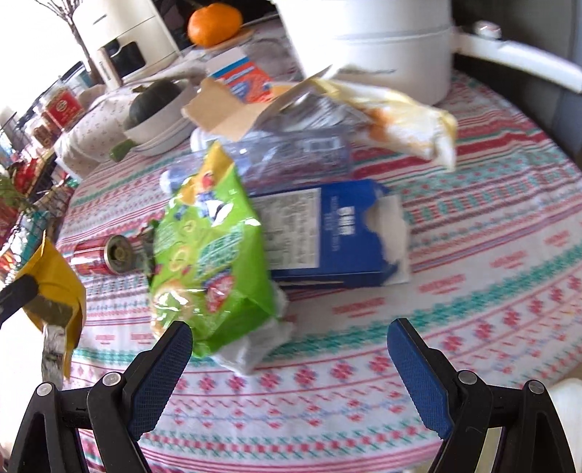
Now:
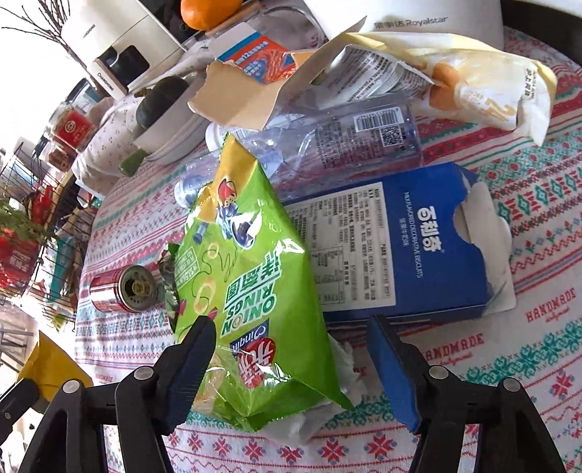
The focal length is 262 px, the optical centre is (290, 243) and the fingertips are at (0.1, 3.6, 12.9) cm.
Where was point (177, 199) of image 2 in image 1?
[162, 185]
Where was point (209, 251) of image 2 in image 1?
[186, 227]
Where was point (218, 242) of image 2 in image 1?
[195, 220]
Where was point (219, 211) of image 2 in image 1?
[199, 196]
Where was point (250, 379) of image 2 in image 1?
[214, 306]
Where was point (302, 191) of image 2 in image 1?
[262, 190]
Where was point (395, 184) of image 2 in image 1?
[328, 190]
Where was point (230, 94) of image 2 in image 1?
[217, 107]
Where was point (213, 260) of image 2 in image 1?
[189, 233]
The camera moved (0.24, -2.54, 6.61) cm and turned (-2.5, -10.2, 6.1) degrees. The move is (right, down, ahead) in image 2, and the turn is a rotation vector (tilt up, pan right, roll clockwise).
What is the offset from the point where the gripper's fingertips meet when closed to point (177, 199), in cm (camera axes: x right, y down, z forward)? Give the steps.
Match in image 1: (162, 185)
Lens distortion: too large to triangulate
Estimated depth ≈ 24.8 cm
Right of the camera ≈ -11.6 cm
Down from the camera ≈ -4.6 cm
Offset = (right, down, depth) − fingertips = (-11.6, -4.6, 24.8) − (0.1, 3.6, 12.9) = (-11.7, -8.2, 11.9) cm
Would the fingertips close on that exact spot? no
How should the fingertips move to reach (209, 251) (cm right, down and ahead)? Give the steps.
Match in image 1: (186, 227)
Lens distortion: too large to triangulate
Estimated depth ≈ 17.0 cm
Right of the camera ≈ -5.5 cm
Down from the camera ≈ 0.5 cm
Offset = (right, down, depth) − fingertips = (-5.5, 0.5, 17.0) − (0.1, 3.6, 12.9) = (-5.6, -3.1, 4.1) cm
Would the fingertips close on that exact spot? no
